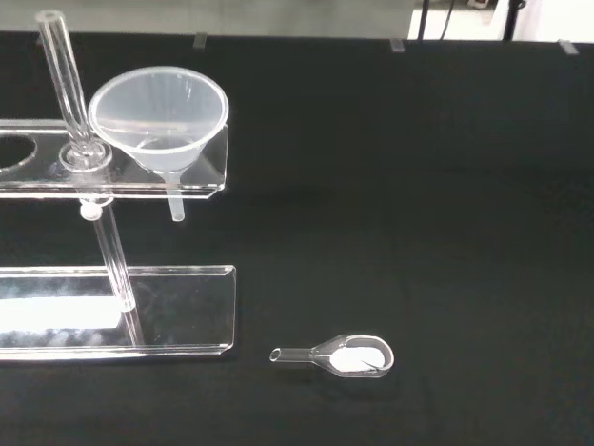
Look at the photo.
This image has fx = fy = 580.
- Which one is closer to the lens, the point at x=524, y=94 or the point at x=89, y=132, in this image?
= point at x=89, y=132
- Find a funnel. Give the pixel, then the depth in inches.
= x=158, y=111, 16.6 in
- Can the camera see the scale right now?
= No
